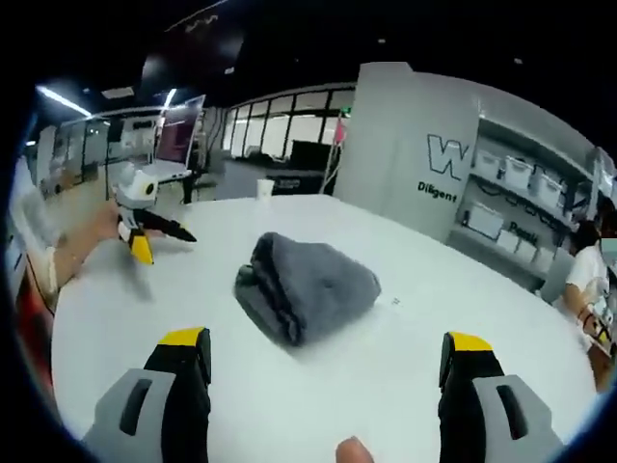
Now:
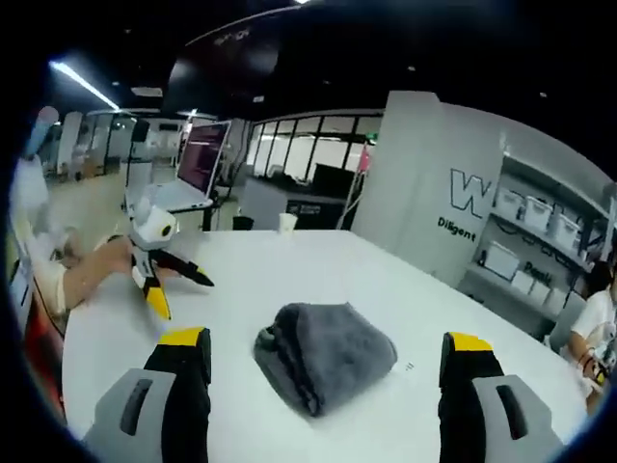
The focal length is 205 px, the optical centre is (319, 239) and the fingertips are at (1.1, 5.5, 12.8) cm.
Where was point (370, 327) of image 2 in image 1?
[351, 261]
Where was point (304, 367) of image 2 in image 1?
[282, 291]
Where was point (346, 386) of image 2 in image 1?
[328, 309]
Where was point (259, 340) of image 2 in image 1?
[240, 277]
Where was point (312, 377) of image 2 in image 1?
[290, 299]
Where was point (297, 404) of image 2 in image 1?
[278, 335]
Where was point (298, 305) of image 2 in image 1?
[272, 234]
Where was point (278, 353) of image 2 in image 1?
[258, 286]
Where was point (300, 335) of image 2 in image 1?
[275, 258]
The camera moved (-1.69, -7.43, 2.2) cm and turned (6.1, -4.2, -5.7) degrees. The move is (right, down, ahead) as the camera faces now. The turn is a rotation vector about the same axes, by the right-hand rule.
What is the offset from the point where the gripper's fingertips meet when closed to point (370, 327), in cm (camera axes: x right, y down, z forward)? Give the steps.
In image 1: (351, 261)
Lens distortion: too large to triangulate
Depth by eye ≈ 32.6 cm
Right of the camera ≈ 9.0 cm
Down from the camera ≈ 15.3 cm
Offset = (right, down, depth) - fingertips = (9.0, 15.3, 32.6) - (1.1, 5.5, 12.8) = (7.9, 9.8, 19.8) cm
Between the fingers? no
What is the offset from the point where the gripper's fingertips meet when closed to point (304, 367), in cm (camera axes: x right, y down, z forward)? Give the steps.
In image 1: (282, 291)
Lens distortion: too large to triangulate
Depth by eye ≈ 22.1 cm
Right of the camera ≈ -1.9 cm
Down from the camera ≈ 16.2 cm
Offset = (right, down, depth) - fingertips = (-1.9, 16.2, 22.1) - (1.1, 5.5, 12.8) = (-3.0, 10.7, 9.3) cm
Between the fingers? no
